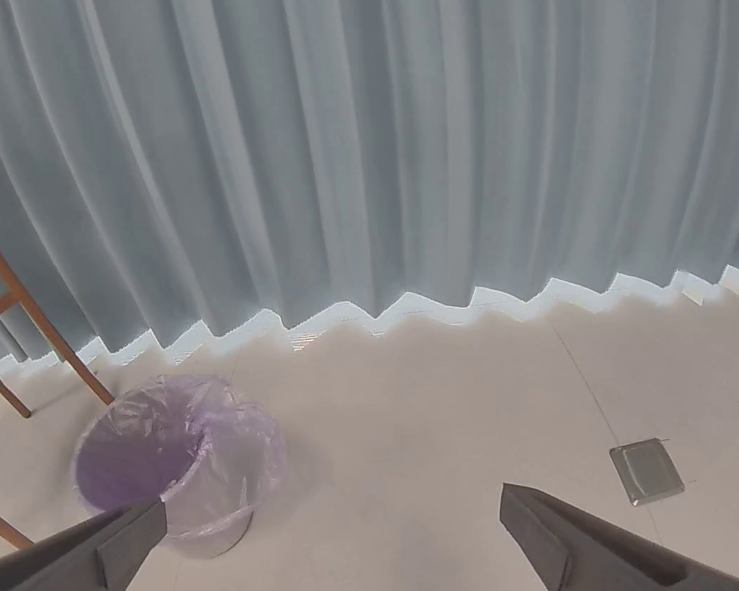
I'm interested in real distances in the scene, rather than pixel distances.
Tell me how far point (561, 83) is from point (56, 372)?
150.8cm

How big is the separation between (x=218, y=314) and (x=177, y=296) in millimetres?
128

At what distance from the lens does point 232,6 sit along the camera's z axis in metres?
0.55

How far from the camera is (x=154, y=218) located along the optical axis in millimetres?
795

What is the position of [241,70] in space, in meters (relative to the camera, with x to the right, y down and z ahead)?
(-0.235, -0.434, 0.619)

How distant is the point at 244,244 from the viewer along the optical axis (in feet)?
2.81

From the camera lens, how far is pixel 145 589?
405 mm

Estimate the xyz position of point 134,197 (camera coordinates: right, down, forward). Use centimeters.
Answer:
(-54.8, -24.0, 75.4)

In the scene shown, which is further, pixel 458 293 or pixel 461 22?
pixel 458 293

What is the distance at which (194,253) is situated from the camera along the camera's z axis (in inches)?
32.34

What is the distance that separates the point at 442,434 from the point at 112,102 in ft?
3.09

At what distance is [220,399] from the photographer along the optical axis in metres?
0.44

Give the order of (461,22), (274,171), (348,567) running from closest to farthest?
(348,567) < (461,22) < (274,171)

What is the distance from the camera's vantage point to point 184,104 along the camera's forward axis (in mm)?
650

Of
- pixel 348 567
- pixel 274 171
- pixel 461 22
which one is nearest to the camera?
pixel 348 567

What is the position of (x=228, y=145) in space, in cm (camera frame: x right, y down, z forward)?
(-28.1, -30.9, 69.1)

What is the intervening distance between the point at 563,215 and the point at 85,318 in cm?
130.9

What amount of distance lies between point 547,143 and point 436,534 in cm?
77.2

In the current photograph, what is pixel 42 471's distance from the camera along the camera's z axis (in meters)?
0.57

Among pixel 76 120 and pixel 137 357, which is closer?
pixel 76 120

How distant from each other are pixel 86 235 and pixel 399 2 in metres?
0.88

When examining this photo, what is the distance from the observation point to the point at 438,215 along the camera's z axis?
80.3 centimetres

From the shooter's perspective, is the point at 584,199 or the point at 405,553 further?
the point at 584,199
